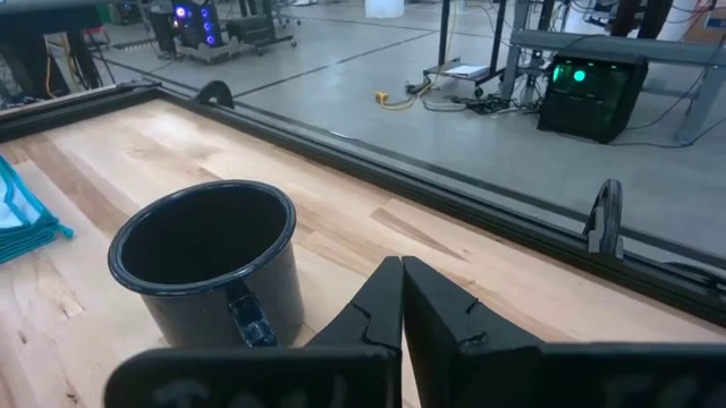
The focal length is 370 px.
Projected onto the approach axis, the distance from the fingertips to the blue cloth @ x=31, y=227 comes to 8.2 inches.
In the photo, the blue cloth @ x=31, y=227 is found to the left of the gripper.
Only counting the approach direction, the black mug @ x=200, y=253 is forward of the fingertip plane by 5.3 inches.
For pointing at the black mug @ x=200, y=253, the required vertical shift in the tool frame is down.
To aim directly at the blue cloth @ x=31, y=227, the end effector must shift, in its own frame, down.
